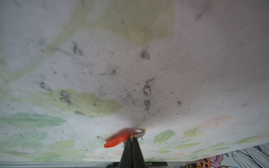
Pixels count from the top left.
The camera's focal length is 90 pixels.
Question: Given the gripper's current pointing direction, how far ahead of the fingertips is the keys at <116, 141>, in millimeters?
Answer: 15 mm

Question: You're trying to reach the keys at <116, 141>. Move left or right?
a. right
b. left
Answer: b

